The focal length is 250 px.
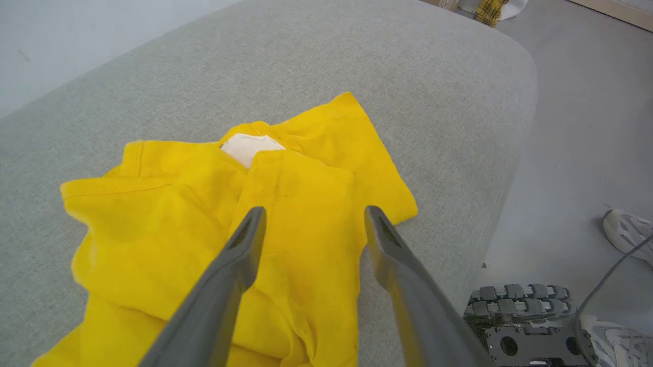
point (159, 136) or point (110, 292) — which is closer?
point (110, 292)

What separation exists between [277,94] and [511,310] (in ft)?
1.531

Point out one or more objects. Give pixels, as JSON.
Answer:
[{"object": "segmented cable track", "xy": [515, 297]}, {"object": "pale sneaker", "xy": [627, 231]}]

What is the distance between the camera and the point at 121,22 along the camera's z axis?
1.327 ft

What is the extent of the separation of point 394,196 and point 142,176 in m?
0.203

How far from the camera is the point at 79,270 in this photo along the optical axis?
141 mm

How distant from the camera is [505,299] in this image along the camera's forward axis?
38.5 centimetres

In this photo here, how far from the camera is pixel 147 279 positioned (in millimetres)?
135

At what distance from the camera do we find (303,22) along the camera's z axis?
40.2 cm

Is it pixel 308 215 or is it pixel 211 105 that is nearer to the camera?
pixel 308 215

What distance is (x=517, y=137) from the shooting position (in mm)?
272

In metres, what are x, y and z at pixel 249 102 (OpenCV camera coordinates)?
(-0.080, -0.081, 0.267)

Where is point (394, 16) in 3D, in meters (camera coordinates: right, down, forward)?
(0.126, -0.290, 0.438)

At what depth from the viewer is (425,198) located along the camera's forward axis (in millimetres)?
226

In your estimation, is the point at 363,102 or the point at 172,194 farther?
the point at 363,102

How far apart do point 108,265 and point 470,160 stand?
0.989 ft

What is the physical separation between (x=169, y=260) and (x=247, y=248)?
89 millimetres

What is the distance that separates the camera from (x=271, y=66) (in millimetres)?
311
